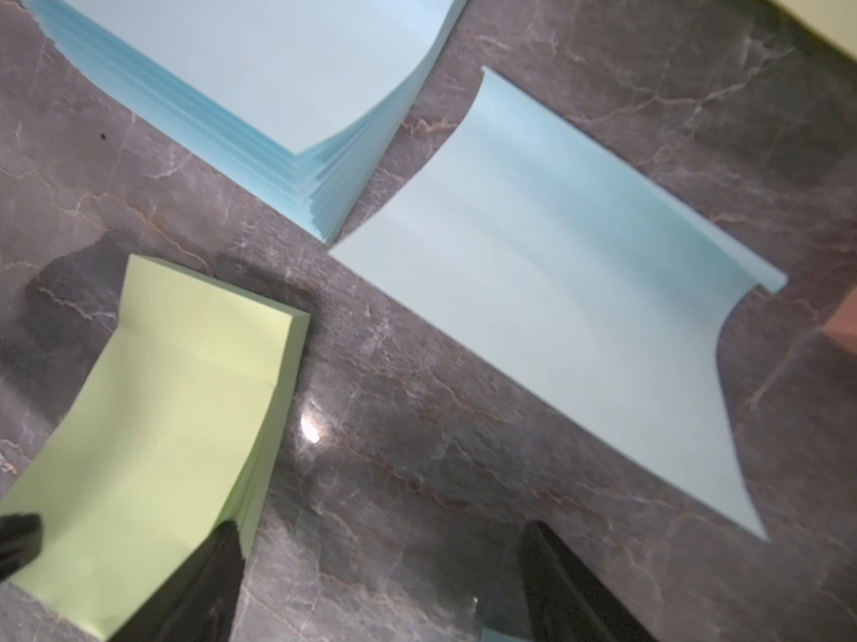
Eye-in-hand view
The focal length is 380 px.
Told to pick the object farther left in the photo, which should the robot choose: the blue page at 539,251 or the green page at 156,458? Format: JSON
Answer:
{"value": "the green page"}
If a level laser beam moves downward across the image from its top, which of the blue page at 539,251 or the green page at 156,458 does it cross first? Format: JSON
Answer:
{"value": "the blue page"}
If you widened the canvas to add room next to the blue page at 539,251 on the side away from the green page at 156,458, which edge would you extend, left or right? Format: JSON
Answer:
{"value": "right"}
